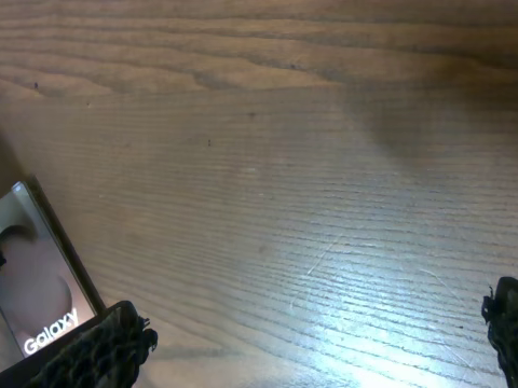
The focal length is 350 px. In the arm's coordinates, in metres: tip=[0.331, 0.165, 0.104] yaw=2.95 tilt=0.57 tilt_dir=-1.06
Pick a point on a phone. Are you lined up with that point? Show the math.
Phone: at (49, 301)
Spot straight below the gripper: (379, 253)
Error right in the image ~ -0.282 m
Error up in the image ~ -0.062 m
Image right, in the arm's axes = (cos(yaw), sin(yaw)) = (cos(2.95), sin(2.95)) = (-0.982, 0.190)
Image up, in the arm's axes = (-sin(yaw), cos(yaw)) = (-0.190, -0.982)
Move = error right * image right + error up * image up = -0.282 * (-0.982, 0.190) + (-0.062) * (-0.190, -0.982) = (0.289, 0.007) m
Goal = tip + move = (0.331, 0.165) + (0.289, 0.007) = (0.620, 0.172) m
Length of the move = sqrt(0.289**2 + 0.007**2) = 0.289 m
Lined up (within 0.02 m)? 0.289 >= 0.02, so no
